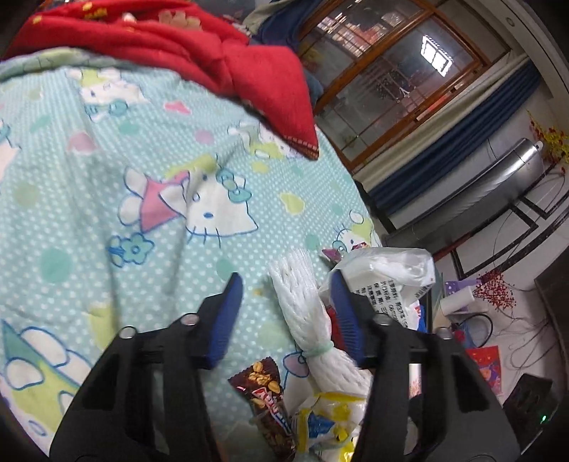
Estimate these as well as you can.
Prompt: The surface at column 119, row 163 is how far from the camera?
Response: About 10.7 centimeters.

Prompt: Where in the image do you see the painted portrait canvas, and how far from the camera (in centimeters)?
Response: This photo doesn't show any painted portrait canvas.

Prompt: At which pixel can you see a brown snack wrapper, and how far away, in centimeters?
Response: column 267, row 395, 10.1 centimeters

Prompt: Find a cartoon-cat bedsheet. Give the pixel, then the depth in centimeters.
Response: column 107, row 171, 9.8 centimeters

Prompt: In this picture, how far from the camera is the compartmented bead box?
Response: I don't see any compartmented bead box in this image.

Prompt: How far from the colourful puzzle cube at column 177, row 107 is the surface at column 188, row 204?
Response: I don't see the colourful puzzle cube anywhere in the frame.

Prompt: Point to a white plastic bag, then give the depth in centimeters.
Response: column 388, row 274, 11.7 centimeters

